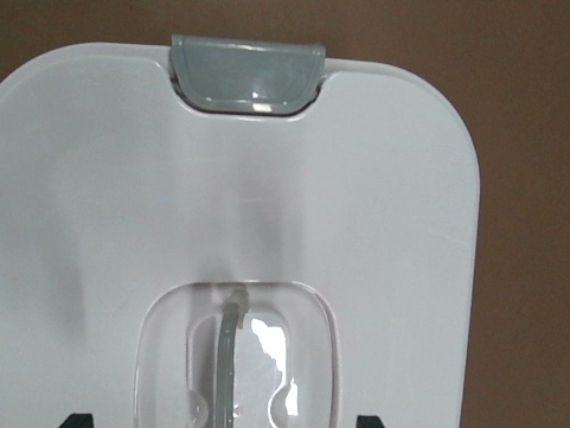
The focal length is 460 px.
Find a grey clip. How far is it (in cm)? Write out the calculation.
Location: (224, 76)
Opposite edges: (175, 72), (319, 82)
Size in pixels = √((319 - 175)² + (82 - 72)²) = 144 px
Real size ≈ 6.1 cm
Distance = focal length × real size / size in pixels = 460 × 6.1 / 144 = 19.5 cm
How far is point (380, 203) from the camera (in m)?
0.213
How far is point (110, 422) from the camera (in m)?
0.210
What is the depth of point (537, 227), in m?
0.396
